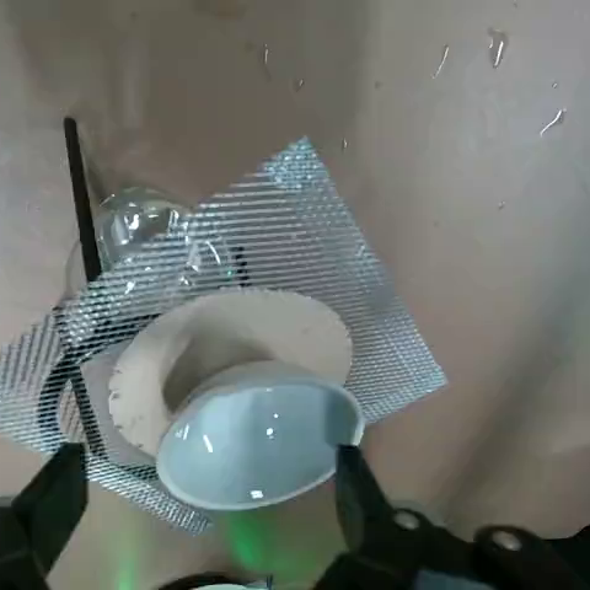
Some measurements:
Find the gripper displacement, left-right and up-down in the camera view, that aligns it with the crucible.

right by 1.4 cm, then up by 0.8 cm

